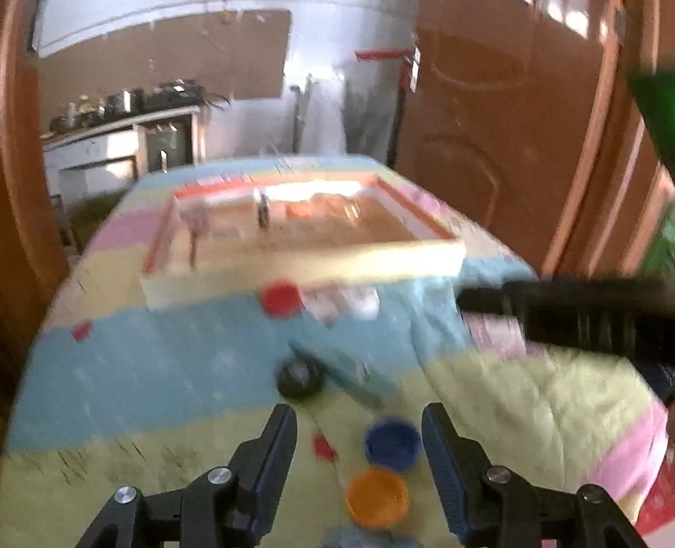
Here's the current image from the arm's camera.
Q: Need depth of the blue cap located at column 392, row 443 from the camera.
Options: 26.1 centimeters | 9.5 centimeters | 15.8 centimeters | 5.8 centimeters
A: 15.8 centimeters
Q: the depth at the orange cap located at column 377, row 497?
Options: 24.0 centimeters | 13.0 centimeters
A: 13.0 centimeters
Q: What's the camera depth reading for the spot at pixel column 172, row 367?
Options: 19.6 centimeters | 47.1 centimeters | 30.4 centimeters | 73.0 centimeters
A: 19.6 centimeters
Q: Need depth of the spot at pixel column 244, row 539 from the camera.
Options: 3.0 centimeters | 10.6 centimeters | 5.6 centimeters | 1.6 centimeters
A: 5.6 centimeters
Q: Would the spot at pixel column 100, row 308 be farther from the viewpoint than the spot at pixel column 301, row 172?
Options: No | Yes
A: No
Q: I need to know if the spot at pixel column 374, row 114 is closer than 100 centimeters to the camera.
Options: Yes | No
A: No
Q: Report the depth value at the spot at pixel column 129, row 159.
Options: 73.4 centimeters | 35.5 centimeters | 17.1 centimeters | 151.7 centimeters
A: 151.7 centimeters
Q: How far away does the spot at pixel column 187, row 315 sit from the point where this was shot?
Options: 17.1 centimeters | 24.2 centimeters
A: 24.2 centimeters
